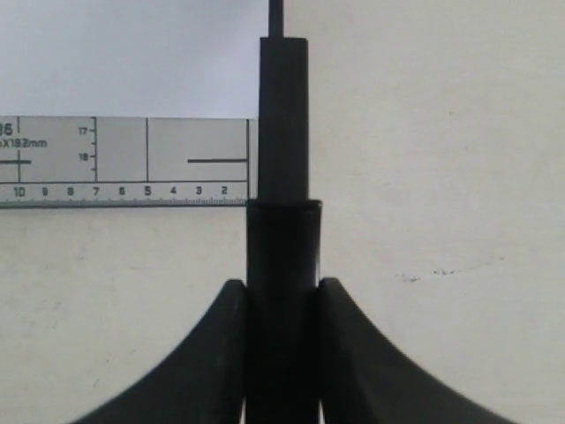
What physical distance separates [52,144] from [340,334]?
5.66 inches

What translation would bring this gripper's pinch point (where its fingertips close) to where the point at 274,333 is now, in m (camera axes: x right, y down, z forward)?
(-0.001, -0.004, -0.029)

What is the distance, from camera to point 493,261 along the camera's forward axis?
0.688ft

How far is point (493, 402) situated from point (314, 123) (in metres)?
0.159

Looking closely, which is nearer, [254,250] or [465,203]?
[254,250]

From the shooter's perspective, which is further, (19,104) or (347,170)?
(347,170)

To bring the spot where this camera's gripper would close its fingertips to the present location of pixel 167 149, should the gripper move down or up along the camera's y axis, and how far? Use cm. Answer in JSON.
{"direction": "up", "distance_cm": 4.9}

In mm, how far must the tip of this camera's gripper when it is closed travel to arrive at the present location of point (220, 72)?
97

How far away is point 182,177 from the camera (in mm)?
173

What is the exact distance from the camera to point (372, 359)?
75 millimetres

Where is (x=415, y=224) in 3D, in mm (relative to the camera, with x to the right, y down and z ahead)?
(66, 18, 210)

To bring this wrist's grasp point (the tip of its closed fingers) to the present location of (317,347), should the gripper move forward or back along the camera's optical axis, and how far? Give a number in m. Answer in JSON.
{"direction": "back", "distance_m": 0.038}

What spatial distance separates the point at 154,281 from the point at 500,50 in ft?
0.649

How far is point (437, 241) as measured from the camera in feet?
0.688

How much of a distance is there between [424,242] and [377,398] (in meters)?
0.156

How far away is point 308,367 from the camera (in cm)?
7.5

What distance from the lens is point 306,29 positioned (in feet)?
0.678

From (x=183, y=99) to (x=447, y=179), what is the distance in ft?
0.418

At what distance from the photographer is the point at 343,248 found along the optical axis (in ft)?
0.691

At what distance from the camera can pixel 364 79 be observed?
0.208 metres

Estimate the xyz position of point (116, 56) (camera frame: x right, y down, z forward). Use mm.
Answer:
(-63, -51, 172)

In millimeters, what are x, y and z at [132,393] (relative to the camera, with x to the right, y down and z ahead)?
(-21, 30, 65)

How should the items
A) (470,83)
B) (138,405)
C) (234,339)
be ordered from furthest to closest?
1. (470,83)
2. (234,339)
3. (138,405)

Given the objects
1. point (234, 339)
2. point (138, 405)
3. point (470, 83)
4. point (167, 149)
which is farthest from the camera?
point (470, 83)

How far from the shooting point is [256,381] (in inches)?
2.81

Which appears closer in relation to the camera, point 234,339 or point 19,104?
point 234,339

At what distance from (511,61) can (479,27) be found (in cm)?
2.2
